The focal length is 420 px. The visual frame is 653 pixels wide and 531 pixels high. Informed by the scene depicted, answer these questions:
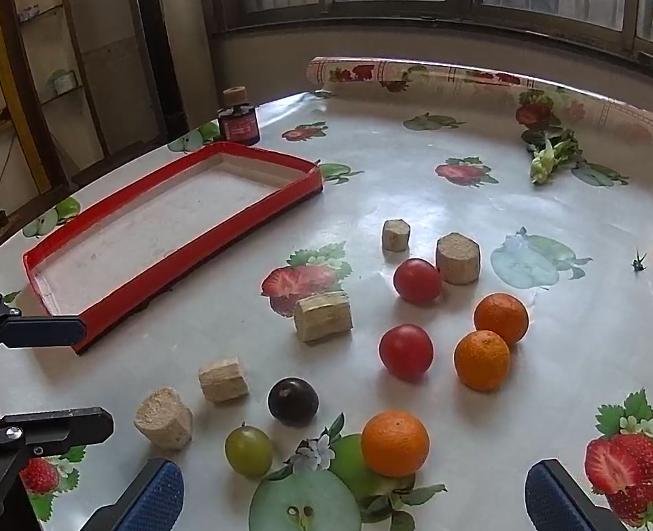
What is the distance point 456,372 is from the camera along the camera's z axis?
0.775 ft

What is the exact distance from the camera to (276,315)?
30.4 cm

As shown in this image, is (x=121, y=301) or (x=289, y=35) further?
(x=289, y=35)

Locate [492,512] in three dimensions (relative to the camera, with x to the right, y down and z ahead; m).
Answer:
(0.083, 0.121, 0.170)

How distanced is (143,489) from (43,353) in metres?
0.299

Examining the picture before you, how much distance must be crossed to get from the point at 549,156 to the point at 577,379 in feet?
1.041

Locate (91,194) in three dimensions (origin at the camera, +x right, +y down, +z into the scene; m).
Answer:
(-0.339, -0.116, 0.535)

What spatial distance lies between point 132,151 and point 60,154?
560 mm

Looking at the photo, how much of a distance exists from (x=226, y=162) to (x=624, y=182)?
1.757 feet

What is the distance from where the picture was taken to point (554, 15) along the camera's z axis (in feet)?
3.606

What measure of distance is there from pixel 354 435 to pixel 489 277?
0.563ft

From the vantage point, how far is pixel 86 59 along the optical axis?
1.776m

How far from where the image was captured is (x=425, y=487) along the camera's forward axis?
188mm

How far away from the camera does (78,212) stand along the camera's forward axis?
20.19 inches

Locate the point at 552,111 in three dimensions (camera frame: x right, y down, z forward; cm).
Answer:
(35.1, -26.3, 57.2)

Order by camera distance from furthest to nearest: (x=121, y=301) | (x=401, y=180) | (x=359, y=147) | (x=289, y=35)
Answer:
(x=289, y=35) > (x=359, y=147) > (x=401, y=180) > (x=121, y=301)

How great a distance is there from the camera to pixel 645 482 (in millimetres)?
161

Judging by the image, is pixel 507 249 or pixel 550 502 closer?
pixel 550 502

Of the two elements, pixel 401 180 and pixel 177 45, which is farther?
pixel 177 45

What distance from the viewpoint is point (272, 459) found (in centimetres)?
20.0

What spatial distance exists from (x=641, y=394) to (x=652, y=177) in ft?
1.394

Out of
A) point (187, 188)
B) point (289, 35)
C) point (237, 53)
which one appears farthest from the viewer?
point (237, 53)

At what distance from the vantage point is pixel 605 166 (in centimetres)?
48.8
